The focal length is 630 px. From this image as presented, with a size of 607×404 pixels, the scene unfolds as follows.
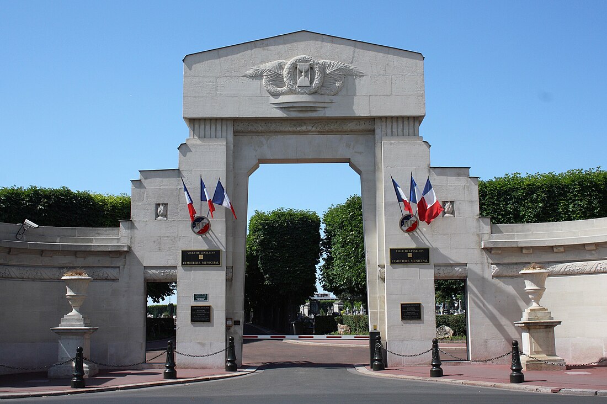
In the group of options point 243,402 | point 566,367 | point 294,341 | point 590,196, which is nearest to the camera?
point 243,402

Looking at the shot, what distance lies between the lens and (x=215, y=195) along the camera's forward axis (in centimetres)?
2080

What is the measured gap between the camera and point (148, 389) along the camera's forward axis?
51.3 feet

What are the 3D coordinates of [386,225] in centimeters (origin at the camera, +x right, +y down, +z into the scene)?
(280, 79, 2116)

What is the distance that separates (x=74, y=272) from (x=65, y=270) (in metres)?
1.82

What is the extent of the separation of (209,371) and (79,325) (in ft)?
13.8

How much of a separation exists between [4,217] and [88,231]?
39.0 ft

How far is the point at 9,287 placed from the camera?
792 inches

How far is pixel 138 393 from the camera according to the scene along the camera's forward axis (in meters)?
14.7

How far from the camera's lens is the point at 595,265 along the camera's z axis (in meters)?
20.4

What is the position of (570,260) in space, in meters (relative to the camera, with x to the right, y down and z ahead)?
(8.88, 1.96, 20.89)

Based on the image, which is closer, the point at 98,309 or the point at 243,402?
the point at 243,402

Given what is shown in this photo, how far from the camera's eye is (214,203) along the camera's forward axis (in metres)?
21.0

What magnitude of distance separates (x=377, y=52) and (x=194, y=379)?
40.4 ft

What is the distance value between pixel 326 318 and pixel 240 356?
23.9 metres

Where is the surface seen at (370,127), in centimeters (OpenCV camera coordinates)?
(234, -261, 2192)

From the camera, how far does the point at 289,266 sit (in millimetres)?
43188

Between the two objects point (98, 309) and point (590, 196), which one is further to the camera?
point (590, 196)

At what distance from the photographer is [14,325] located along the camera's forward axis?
20125 mm

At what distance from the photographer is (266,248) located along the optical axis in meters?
43.9

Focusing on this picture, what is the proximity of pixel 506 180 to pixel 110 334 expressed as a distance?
850 inches

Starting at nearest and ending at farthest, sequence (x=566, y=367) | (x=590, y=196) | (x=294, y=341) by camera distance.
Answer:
1. (x=566, y=367)
2. (x=590, y=196)
3. (x=294, y=341)
